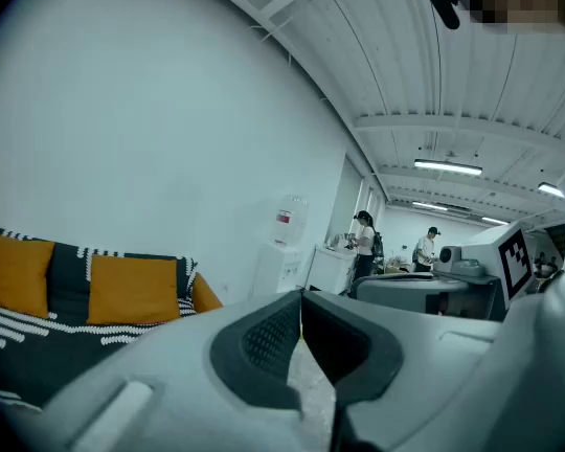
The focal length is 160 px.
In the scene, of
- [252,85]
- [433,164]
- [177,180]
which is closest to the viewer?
[177,180]

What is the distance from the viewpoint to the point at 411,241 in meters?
4.219

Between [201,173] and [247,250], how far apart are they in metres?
0.842

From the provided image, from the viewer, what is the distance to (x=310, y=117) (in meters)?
1.843

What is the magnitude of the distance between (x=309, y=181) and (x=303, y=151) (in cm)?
41.1

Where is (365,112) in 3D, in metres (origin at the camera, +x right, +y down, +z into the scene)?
(1.368, -1.937, 2.072)

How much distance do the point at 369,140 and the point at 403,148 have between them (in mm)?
743

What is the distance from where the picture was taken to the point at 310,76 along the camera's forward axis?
1.672m

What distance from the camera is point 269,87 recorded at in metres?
1.350

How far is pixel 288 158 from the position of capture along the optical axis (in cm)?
174.2

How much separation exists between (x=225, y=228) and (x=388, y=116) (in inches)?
113.64

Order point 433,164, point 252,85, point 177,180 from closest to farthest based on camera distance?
point 177,180
point 252,85
point 433,164

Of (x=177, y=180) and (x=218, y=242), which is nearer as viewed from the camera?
(x=177, y=180)

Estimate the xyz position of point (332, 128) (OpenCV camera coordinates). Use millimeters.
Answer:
(782, -1605, 2222)

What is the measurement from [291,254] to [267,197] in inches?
25.38

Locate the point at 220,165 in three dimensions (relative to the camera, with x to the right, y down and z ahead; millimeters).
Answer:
(-533, -500, 1253)

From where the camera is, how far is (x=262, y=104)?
1.357 metres

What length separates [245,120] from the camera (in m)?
1.297

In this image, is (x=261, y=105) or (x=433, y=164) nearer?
(x=261, y=105)

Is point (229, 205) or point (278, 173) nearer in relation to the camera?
point (229, 205)

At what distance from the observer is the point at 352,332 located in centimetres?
6.2

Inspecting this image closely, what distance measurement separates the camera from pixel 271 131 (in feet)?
4.945

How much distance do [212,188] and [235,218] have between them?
337mm
